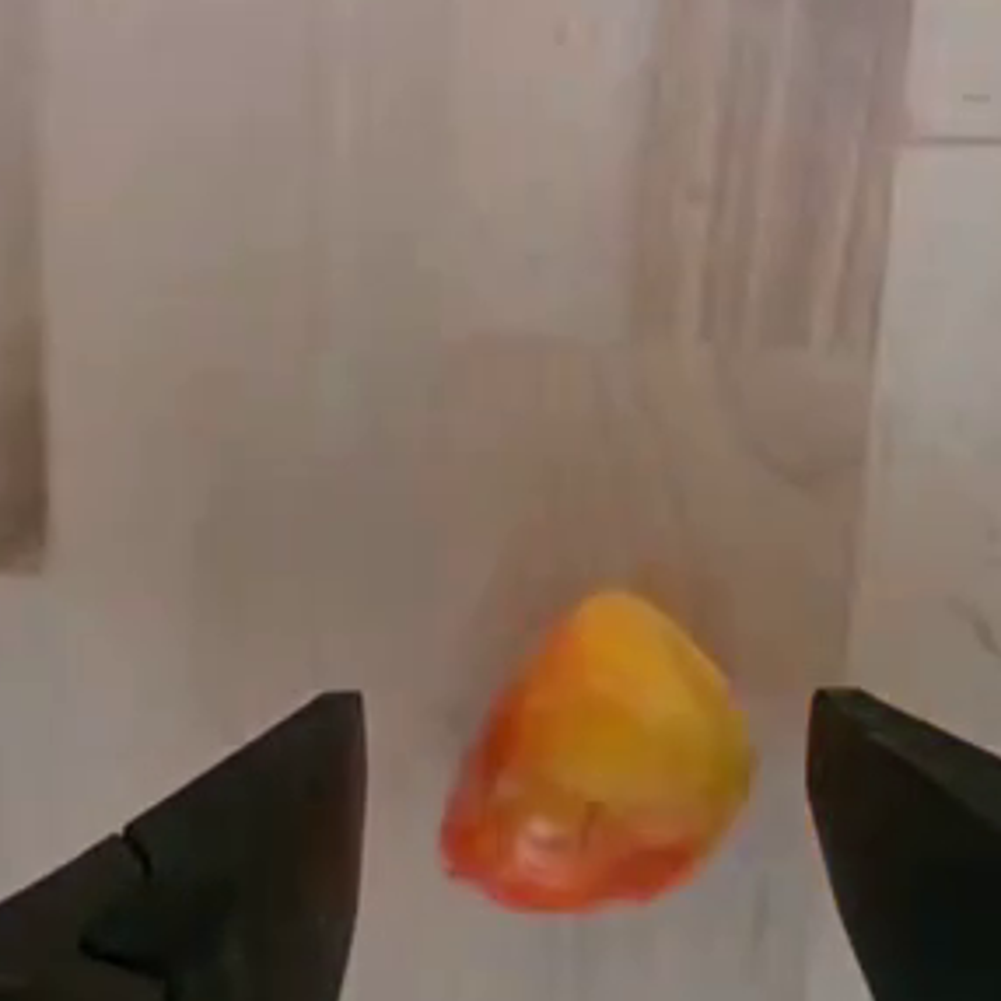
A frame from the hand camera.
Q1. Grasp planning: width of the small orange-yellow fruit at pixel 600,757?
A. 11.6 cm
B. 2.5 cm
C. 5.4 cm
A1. B

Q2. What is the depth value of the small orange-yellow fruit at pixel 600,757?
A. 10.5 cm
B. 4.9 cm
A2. A

